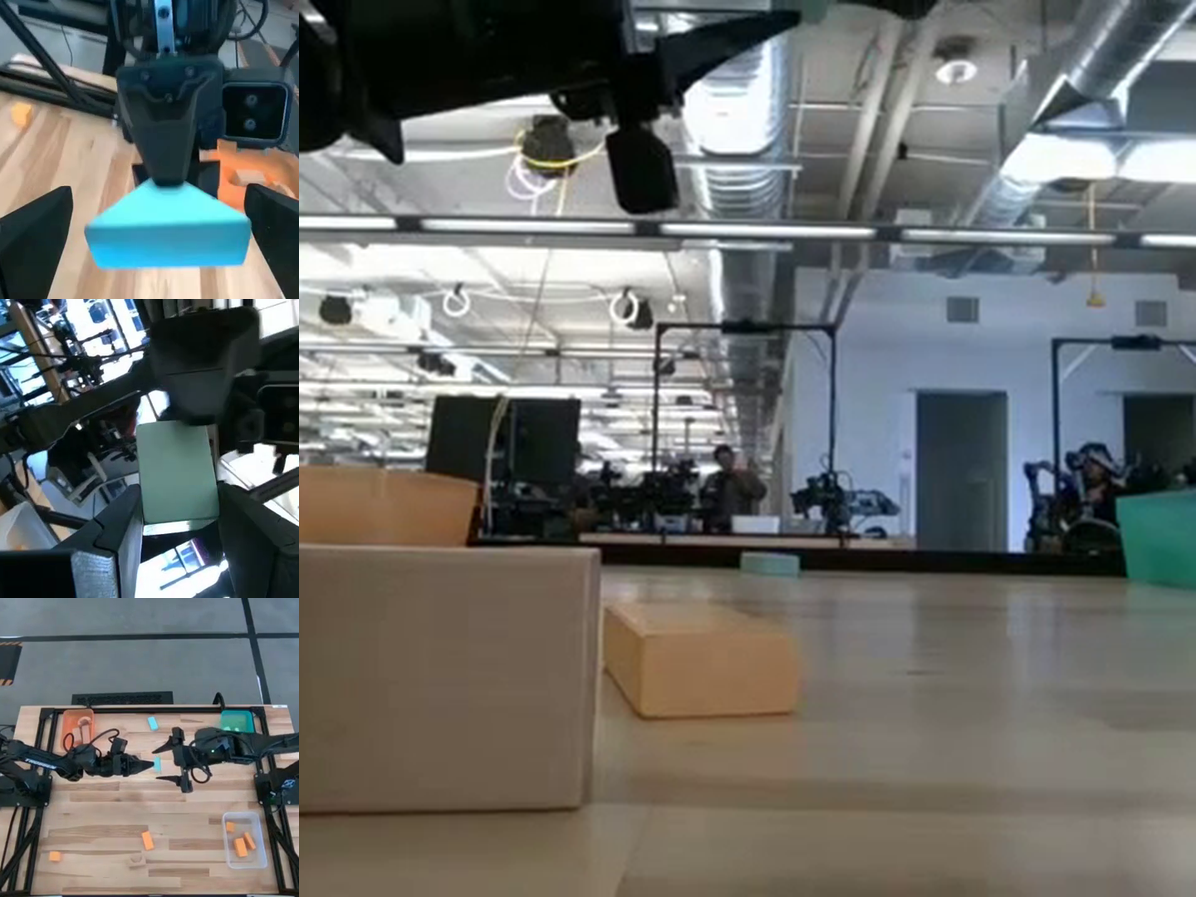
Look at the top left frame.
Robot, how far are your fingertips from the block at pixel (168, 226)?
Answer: 0.021m
